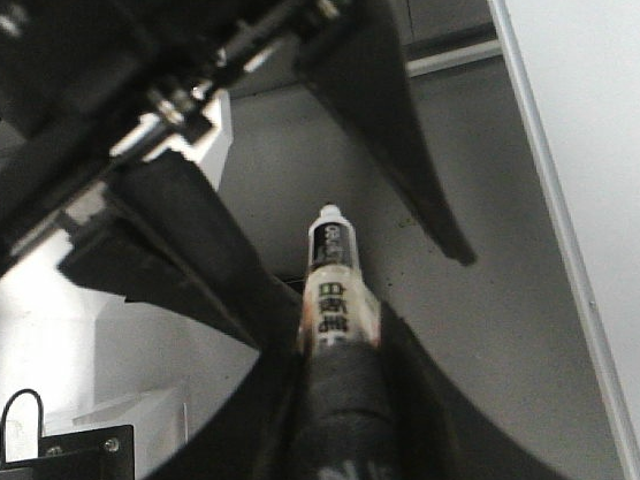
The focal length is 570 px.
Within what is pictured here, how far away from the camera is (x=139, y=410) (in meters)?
0.457

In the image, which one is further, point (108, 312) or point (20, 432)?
point (108, 312)

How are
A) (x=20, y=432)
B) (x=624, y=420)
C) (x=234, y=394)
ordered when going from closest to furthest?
(x=234, y=394) < (x=624, y=420) < (x=20, y=432)

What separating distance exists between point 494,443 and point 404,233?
1074 mm

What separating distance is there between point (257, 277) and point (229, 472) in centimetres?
9.1

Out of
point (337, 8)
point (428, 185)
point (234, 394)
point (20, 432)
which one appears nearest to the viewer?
point (234, 394)

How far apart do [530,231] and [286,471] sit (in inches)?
42.00

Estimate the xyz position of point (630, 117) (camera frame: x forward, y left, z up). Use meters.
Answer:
(0.366, -0.203, 0.080)

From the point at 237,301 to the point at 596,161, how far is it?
330mm

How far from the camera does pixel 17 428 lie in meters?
0.463

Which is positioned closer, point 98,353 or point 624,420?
point 624,420

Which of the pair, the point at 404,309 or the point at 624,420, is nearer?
the point at 624,420

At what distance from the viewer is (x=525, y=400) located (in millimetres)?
1013

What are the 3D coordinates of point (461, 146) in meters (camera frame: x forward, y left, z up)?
(1.140, -0.287, 0.190)

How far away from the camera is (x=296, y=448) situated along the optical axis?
0.245 feet

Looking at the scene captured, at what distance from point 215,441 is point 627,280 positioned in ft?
1.222

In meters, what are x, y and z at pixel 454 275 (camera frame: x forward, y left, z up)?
(1.091, -0.258, -0.069)

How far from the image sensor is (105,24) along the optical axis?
110 millimetres

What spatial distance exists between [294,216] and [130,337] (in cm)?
70.2

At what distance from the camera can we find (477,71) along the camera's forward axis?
116.3 cm

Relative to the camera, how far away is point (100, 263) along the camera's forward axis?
0.154 meters

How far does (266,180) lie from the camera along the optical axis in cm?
124.2

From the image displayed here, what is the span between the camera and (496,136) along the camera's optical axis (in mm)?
1118
